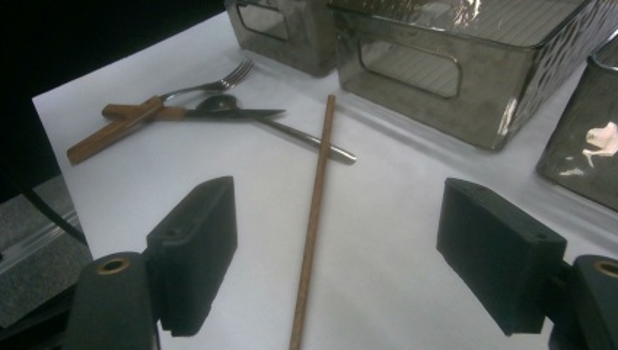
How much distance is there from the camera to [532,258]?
6.6cm

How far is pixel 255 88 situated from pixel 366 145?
146mm

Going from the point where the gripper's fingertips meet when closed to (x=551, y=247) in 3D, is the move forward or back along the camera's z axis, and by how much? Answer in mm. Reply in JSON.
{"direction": "back", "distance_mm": 48}

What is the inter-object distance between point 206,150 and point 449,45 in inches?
7.87

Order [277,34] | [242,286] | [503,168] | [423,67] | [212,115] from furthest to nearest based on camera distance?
[277,34], [212,115], [423,67], [503,168], [242,286]

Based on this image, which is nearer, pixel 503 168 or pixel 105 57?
pixel 503 168

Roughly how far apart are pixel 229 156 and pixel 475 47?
18.9cm

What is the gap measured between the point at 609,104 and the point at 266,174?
19.9 cm

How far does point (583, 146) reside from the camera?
164 millimetres

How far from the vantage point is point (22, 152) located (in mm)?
1118

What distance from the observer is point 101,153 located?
29.7 cm

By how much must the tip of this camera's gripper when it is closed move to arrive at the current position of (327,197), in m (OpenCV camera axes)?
(0.004, 0.009, 0.104)

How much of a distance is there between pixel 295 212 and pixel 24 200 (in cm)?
155.8

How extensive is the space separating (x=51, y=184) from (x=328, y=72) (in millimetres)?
1425

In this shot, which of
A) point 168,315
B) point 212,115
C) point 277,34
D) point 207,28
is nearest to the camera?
point 168,315

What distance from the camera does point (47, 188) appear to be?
125.5 cm

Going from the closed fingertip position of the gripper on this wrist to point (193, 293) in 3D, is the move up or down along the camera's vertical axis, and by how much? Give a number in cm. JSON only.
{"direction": "down", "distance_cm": 1.9}

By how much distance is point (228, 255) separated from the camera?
0.303 feet

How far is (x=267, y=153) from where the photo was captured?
0.844ft

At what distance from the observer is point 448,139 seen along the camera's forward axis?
0.763 ft

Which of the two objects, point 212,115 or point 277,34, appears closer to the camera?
point 212,115

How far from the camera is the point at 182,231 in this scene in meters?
0.07

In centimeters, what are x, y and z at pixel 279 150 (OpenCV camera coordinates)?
(-2.4, -2.0, 25.7)

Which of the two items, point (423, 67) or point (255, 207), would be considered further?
point (423, 67)

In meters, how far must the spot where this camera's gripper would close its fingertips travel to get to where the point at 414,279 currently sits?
0.09

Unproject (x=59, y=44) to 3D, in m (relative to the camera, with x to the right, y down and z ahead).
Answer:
(-0.742, -0.389, 0.936)

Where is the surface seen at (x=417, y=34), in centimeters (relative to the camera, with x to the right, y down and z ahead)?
(6.9, -8.8, 19.8)
